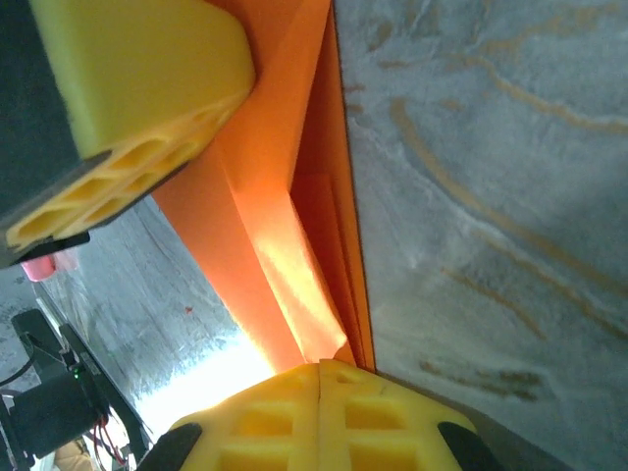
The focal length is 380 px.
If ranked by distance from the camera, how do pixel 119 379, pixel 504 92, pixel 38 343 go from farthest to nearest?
pixel 38 343
pixel 119 379
pixel 504 92

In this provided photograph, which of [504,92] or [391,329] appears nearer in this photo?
[504,92]

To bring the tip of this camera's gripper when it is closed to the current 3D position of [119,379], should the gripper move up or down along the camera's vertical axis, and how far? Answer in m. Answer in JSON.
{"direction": "down", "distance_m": 0.084}

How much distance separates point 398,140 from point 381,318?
0.121 feet

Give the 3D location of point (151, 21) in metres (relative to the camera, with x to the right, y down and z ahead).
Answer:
(-0.027, -0.036, 0.063)

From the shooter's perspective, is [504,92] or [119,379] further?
[119,379]

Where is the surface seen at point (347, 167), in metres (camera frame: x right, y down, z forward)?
(0.006, -0.013, 0.074)

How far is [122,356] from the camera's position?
11.01 inches

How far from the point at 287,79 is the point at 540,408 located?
0.07 metres

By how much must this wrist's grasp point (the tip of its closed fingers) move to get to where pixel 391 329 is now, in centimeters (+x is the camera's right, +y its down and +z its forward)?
(1.5, -1.6, -1.4)

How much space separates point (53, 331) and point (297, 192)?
560 millimetres

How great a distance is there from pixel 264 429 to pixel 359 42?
0.07 m

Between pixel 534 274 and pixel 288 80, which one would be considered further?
pixel 288 80

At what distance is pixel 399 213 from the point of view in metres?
0.07

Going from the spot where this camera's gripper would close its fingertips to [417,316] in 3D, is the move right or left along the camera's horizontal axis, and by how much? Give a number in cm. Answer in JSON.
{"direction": "right", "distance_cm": 1.9}

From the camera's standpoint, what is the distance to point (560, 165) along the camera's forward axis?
49 mm

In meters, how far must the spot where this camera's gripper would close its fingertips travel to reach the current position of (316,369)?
0.01

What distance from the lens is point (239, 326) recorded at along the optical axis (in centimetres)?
12.8

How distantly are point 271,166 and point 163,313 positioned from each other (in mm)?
125

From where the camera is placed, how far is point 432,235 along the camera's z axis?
0.217ft

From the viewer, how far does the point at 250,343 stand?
126mm

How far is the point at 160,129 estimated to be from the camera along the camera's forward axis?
67 millimetres

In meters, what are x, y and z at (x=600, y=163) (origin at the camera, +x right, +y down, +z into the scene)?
(0.035, -0.009, 0.046)

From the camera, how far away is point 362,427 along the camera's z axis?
0.238 feet

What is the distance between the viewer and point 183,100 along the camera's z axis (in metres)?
0.07

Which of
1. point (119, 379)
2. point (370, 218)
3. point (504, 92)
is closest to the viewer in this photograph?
point (504, 92)

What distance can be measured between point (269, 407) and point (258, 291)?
4.5 cm
